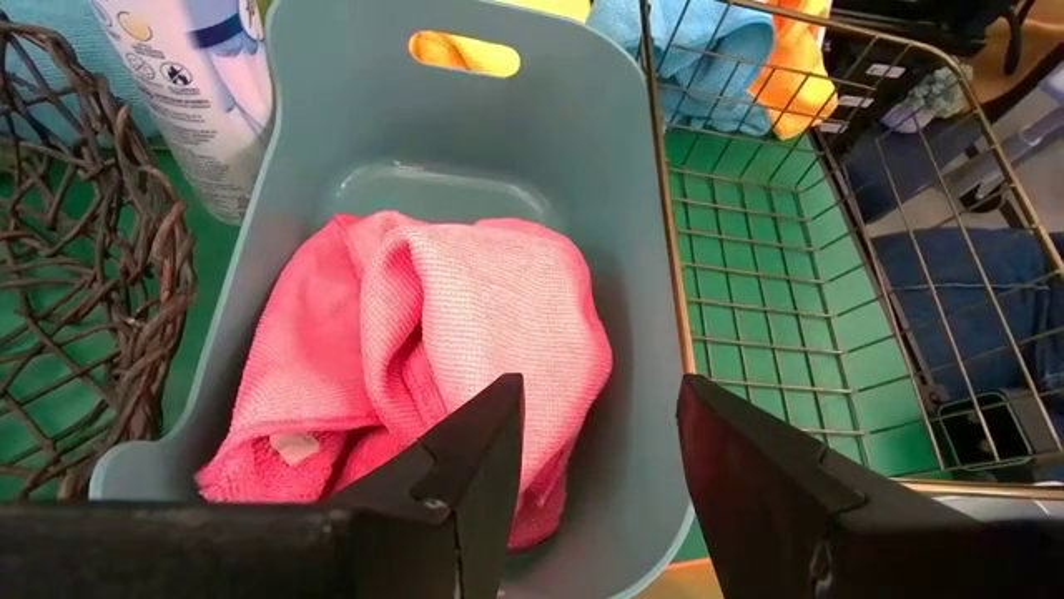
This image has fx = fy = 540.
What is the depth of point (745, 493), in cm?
7.5
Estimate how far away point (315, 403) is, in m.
0.199
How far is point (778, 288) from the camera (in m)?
0.396
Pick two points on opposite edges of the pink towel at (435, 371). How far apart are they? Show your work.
Actual span ~ 14.3 cm
Edge pixels: (252, 342), (597, 398)
Span in pixels = sqrt((597 - 252)**2 + (398 - 342)**2) = 350 px
